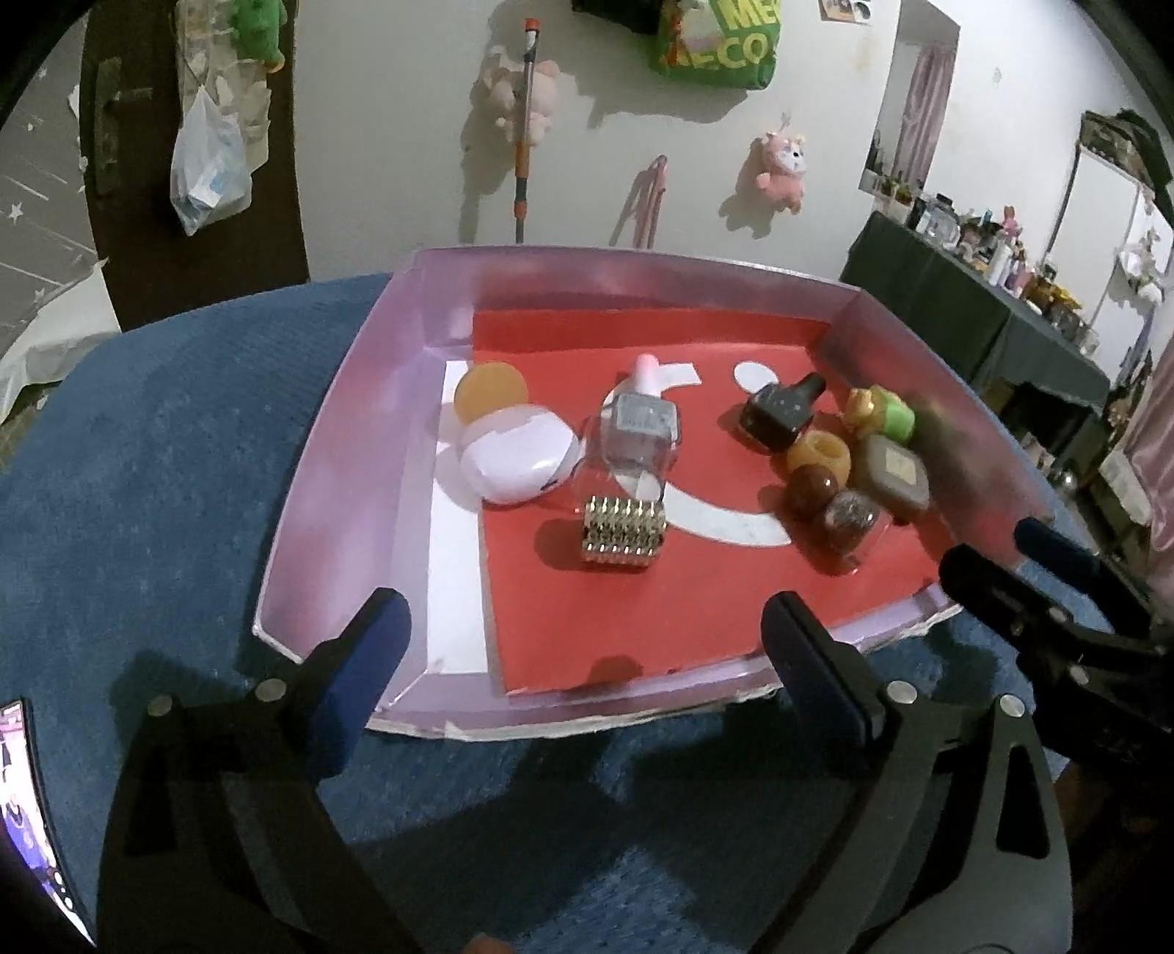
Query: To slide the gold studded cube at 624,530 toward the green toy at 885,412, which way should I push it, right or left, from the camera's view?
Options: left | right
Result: right
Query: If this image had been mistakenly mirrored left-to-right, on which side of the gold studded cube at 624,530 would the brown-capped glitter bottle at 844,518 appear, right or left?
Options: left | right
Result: left
